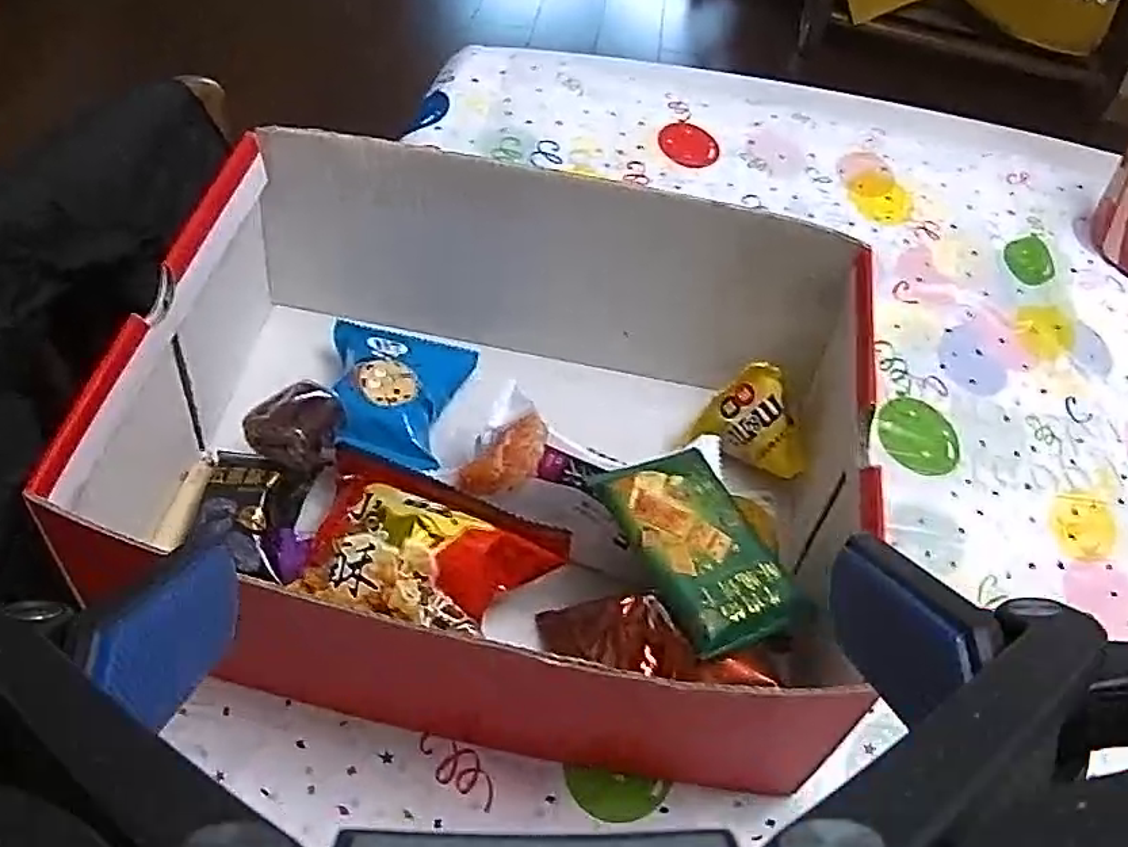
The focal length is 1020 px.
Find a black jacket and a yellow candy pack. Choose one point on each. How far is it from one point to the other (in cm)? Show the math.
Black jacket: at (33, 340), depth ≈ 50.6 cm
Yellow candy pack: at (754, 422), depth ≈ 43.8 cm
Offset in the image plane ≈ 37.1 cm
Depth offset = 50.6 - 43.8 = 6.8 cm
Total distance = sqrt(offset in the image plane^2 + depth offset^2) = sqrt(37.1^2 + 6.8^2) = 37.7 cm
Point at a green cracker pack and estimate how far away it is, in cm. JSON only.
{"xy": [700, 550], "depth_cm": 34.9}
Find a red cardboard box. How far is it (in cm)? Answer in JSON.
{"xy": [547, 699], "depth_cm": 30.6}
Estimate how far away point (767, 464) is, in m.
0.438
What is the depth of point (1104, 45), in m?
2.014
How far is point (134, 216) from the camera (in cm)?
56.3
